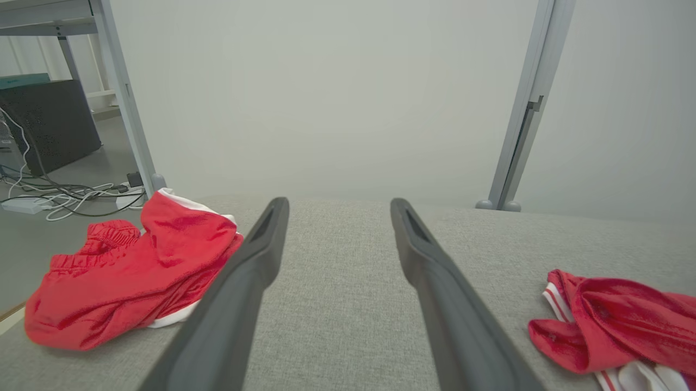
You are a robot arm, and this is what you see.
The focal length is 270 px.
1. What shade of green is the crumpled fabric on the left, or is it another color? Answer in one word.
Red
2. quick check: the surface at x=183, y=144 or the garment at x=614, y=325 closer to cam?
garment at x=614, y=325
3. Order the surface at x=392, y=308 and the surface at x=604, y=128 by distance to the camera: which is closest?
surface at x=392, y=308
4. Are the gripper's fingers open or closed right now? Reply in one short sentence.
The gripper is open, with a clear gap between its two fingers.
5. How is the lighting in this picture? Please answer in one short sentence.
The scene is evenly and brightly lit.
